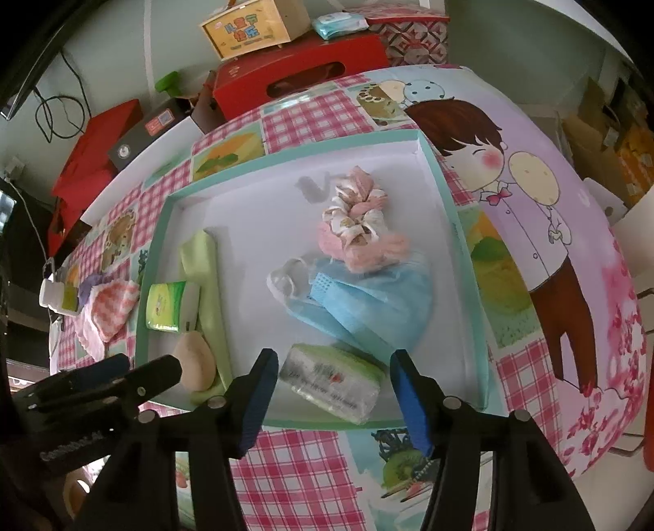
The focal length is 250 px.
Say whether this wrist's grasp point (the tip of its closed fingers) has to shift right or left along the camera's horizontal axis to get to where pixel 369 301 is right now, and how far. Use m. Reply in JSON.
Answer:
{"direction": "right", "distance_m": 0.022}

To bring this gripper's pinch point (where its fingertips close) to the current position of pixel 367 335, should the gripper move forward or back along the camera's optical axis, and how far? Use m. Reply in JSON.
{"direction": "forward", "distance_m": 0.021}

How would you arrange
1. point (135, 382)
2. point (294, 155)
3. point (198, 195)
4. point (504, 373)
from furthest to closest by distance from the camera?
point (198, 195)
point (294, 155)
point (504, 373)
point (135, 382)

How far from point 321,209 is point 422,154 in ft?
0.35

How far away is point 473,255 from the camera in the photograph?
6.68 inches

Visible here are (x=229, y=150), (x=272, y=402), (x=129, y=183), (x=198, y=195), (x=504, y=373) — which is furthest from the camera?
(x=129, y=183)

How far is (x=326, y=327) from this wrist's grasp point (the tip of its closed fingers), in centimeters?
3.9

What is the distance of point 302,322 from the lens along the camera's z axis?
0.612 feet

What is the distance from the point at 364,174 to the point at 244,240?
124 mm

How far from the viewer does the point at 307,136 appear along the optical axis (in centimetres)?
25.5

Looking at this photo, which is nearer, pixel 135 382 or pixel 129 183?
pixel 135 382

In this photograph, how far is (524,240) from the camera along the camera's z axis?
15.6 cm

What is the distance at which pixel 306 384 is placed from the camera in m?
0.11

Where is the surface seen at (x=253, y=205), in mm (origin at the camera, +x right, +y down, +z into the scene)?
(-78, -83, 235)

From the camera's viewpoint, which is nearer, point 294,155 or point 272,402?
point 272,402

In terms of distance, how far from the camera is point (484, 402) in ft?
0.38

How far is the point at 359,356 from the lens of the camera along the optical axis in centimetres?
15.6

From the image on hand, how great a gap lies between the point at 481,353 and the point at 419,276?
6.3 cm

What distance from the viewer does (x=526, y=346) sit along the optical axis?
0.455ft

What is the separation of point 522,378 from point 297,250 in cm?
20.4

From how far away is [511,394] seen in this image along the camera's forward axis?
133 millimetres

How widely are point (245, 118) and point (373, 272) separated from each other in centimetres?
33.0

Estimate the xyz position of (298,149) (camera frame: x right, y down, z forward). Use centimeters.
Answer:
(-3.1, -13.3, 21.4)

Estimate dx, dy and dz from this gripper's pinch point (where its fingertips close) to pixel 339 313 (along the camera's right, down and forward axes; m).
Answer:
(0.004, -0.020, 0.031)

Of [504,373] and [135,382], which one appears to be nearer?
[135,382]

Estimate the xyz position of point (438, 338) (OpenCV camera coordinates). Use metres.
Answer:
(0.074, 0.035, 0.160)

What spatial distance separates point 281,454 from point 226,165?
323mm
